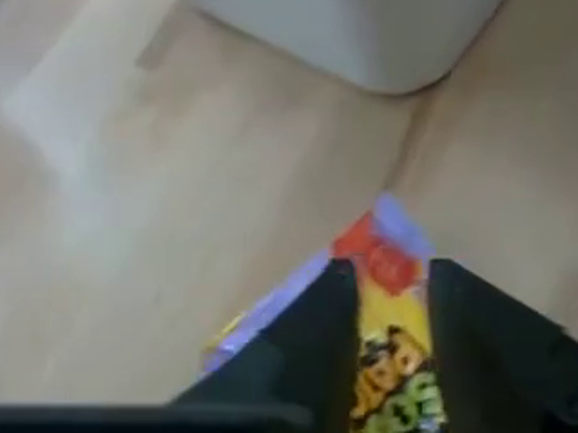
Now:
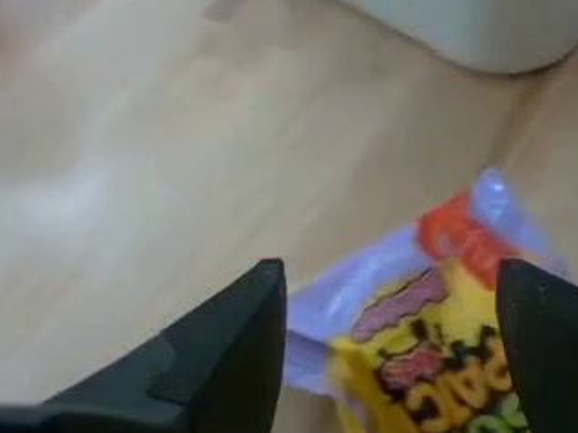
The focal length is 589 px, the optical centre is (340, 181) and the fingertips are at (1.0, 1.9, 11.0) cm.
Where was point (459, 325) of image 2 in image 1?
[371, 327]
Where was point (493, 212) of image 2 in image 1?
[392, 230]
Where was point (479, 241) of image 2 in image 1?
[382, 256]
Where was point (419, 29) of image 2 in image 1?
[324, 63]
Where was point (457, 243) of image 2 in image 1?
[365, 259]
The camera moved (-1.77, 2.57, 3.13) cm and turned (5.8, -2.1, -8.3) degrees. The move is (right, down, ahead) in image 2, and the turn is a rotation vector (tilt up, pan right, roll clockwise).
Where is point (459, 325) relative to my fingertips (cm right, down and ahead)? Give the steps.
Same point in image 1: (371, 327)
Lens distortion: small
With the camera's turn undone = (371, 327) rotated by (-5.8, 2.1, 8.3) degrees = (367, 397)
Shift in x = 367 − 459 = -92 px
Pixels from centre = 367 − 340 = 27 px
Depth = (focal length × move right − pixels from centre × move ahead) / shift = (589 × (-1.77) − 27 × 3.13) / (-92) = (-1042.53 − 84.51) / (-92) = -1127.04 / (-92) = 12.3 cm
Right of the camera = (x − centre x) × depth / focal length = (459 − 340) × 12.3 / 589 = 2.5 cm
Down from the camera = (y − centre y) × depth / focal length = (325 − 181) × 12.3 / 589 = 3.0 cm
From the fingertips = (right, down, depth) − fingertips = (2.5, 3.0, 12.3) − (1.0, 1.9, 11.0) = (1.5, 1.1, 1.3) cm
If I closed now, would that point be between the fingertips? maybe
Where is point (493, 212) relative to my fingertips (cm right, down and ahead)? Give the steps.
Same point in image 1: (392, 230)
Lens distortion: small
With the camera's turn undone = (392, 230) rotated by (-5.8, 2.1, 8.3) degrees = (403, 300)
Shift in x = 403 − 493 = -90 px
Pixels from centre = 403 − 340 = 63 px
Depth = (focal length × move right − pixels from centre × move ahead) / shift = (589 × (-1.77) − 63 × 3.13) / (-90) = (-1042.53 − 197.19) / (-90) = -1239.72 / (-90) = 13.8 cm
Right of the camera = (x − centre x) × depth / focal length = (493 − 340) × 13.8 / 589 = 3.6 cm
Down from the camera = (y − centre y) × depth / focal length = (212 − 181) × 13.8 / 589 = 0.7 cm
From the fingertips = (right, down, depth) − fingertips = (3.6, 0.7, 13.8) − (1.0, 1.9, 11.0) = (2.6, -1.2, 2.8) cm
If I closed now, would that point be between the fingertips? no
